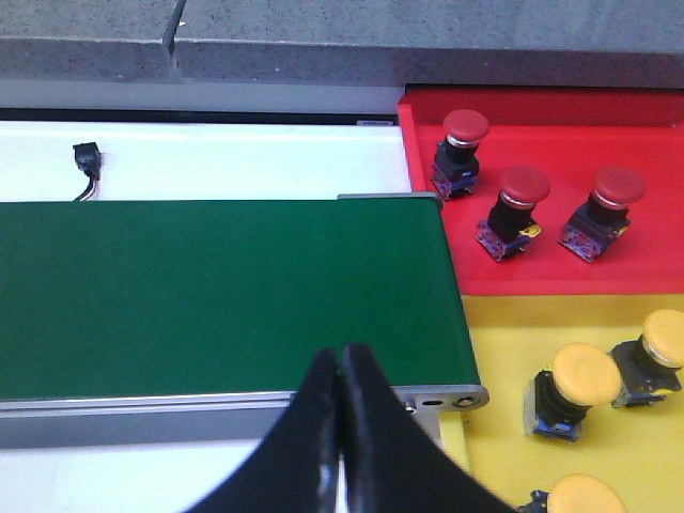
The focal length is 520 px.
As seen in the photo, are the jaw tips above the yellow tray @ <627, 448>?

Yes.

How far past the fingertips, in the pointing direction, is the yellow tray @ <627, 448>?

~0.182 m.

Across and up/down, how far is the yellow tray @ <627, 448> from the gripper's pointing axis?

Right 0.185 m / down 0.176 m.

